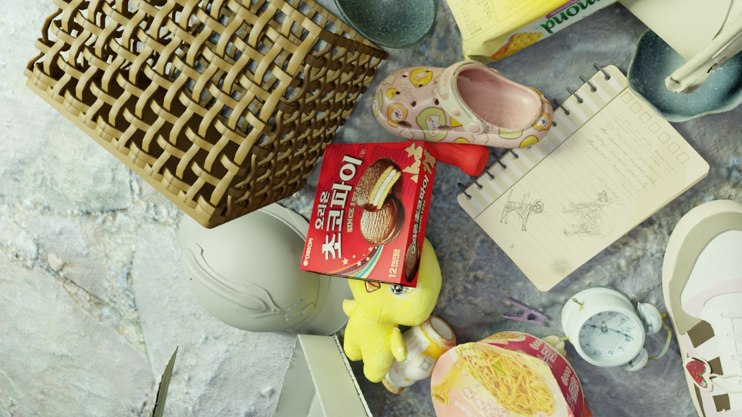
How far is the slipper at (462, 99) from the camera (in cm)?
57.0
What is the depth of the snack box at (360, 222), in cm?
60.0
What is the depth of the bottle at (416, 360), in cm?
67.2
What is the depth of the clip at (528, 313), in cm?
64.9
